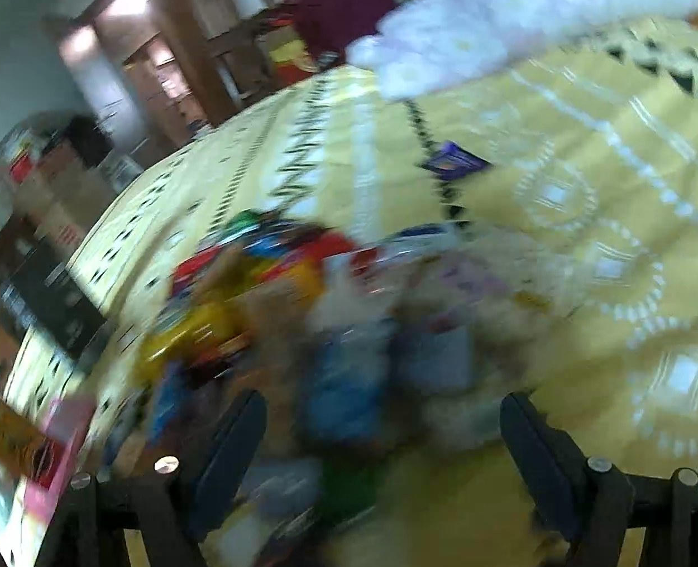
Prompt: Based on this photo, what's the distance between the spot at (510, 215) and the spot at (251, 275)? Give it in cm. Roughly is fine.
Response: 22 centimetres.

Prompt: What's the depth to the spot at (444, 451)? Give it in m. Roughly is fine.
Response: 0.15 metres.

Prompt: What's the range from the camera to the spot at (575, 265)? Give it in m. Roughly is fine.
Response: 0.19 metres.

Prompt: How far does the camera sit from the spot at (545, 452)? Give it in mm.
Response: 68 millimetres.

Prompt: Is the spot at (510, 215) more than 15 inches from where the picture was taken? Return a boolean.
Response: False

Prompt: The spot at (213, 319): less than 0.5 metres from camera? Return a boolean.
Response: True

